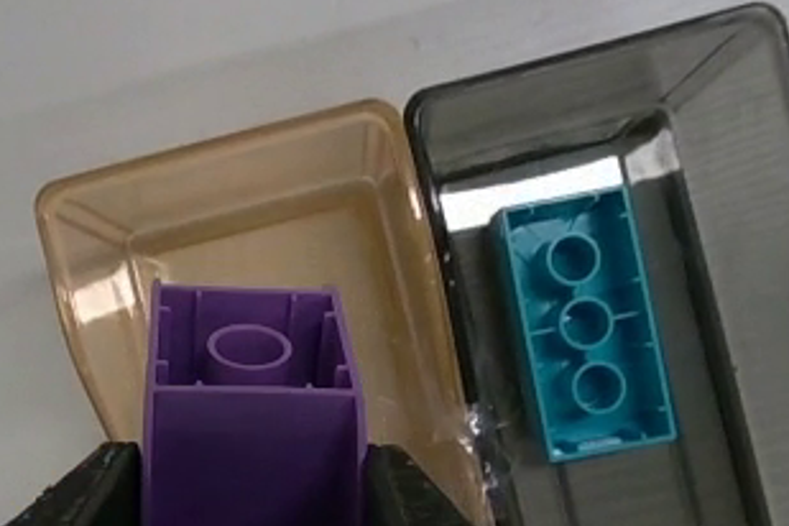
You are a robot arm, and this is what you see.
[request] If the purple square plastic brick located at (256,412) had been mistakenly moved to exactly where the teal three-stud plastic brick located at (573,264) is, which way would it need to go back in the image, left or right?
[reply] Left.
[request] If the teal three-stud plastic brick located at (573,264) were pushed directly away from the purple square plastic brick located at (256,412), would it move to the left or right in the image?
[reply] Right.
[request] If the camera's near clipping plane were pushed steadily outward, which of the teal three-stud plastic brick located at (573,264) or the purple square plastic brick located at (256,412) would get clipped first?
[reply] The purple square plastic brick.
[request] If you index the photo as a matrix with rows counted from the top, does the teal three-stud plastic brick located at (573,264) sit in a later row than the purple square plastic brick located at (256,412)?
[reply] No.
